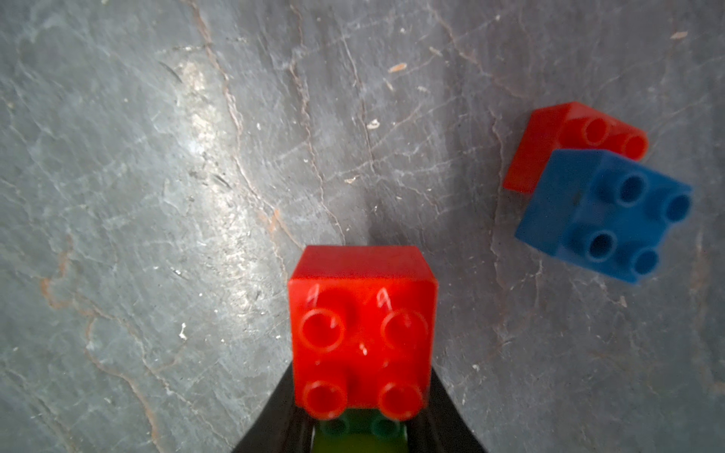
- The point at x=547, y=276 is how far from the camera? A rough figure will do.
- around 12 cm
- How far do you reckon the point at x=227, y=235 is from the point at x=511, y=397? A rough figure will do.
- around 17 cm
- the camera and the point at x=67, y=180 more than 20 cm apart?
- no
